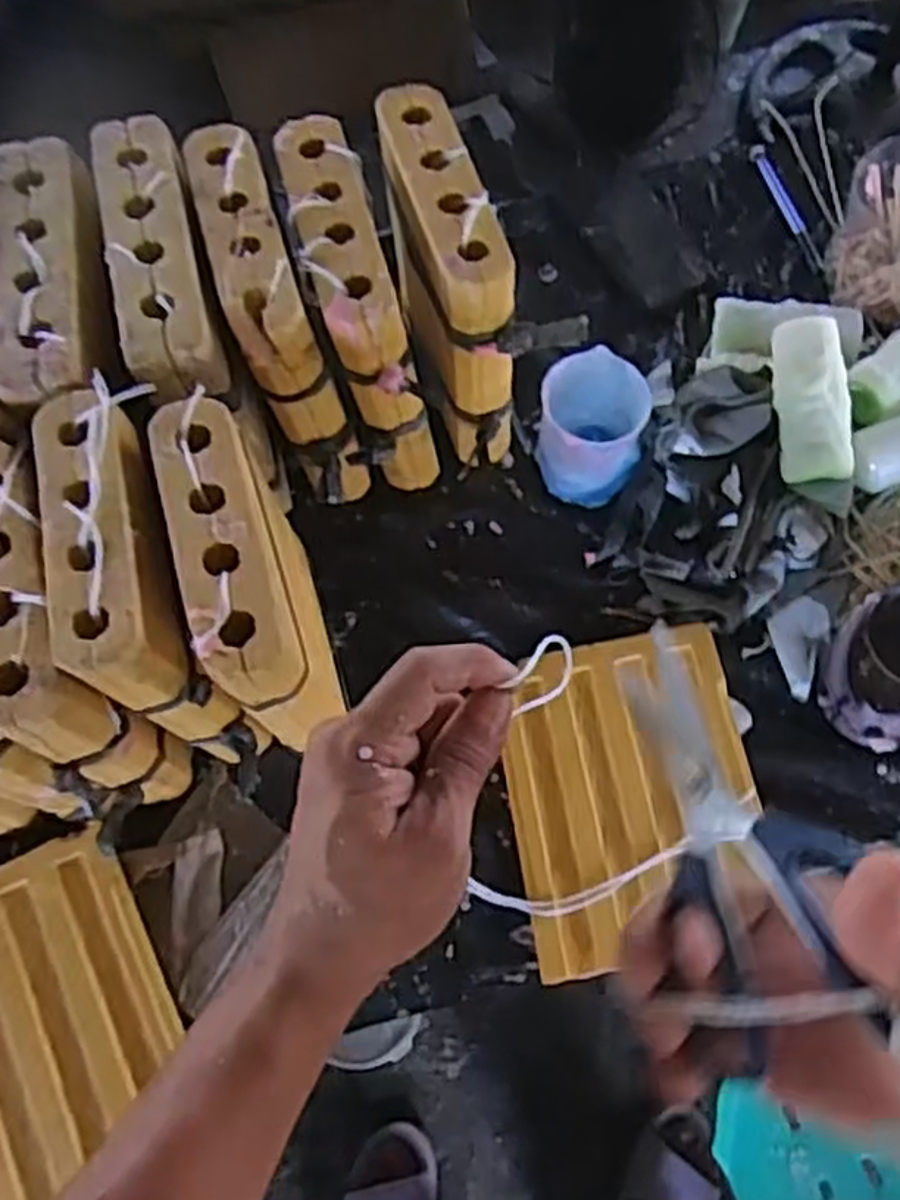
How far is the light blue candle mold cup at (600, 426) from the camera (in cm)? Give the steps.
Edges: (593, 346), (593, 508)
Real size ≈ 11.9 cm
Size in the image = 508 - 346 = 162 px
Focal length ≈ 970 px
Distance = focal length · real size / size in the image = 970 · 11.9 / 162 = 71.3 cm
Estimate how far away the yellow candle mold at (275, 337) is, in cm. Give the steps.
Edges: (204, 127), (337, 503)
Real size ≈ 26.9 cm
Size in the image = √((337 - 204)² + (503 - 127)²) = 399 px
Distance = focal length · real size / size in the image = 970 · 26.9 / 399 = 65.4 cm
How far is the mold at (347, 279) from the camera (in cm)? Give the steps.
Edges: (302, 116), (406, 490)
Real size ≈ 26.9 cm
Size in the image = √((406 - 302)² + (490 - 116)²) = 388 px
Distance = focal length · real size / size in the image = 970 · 26.9 / 388 = 67.2 cm
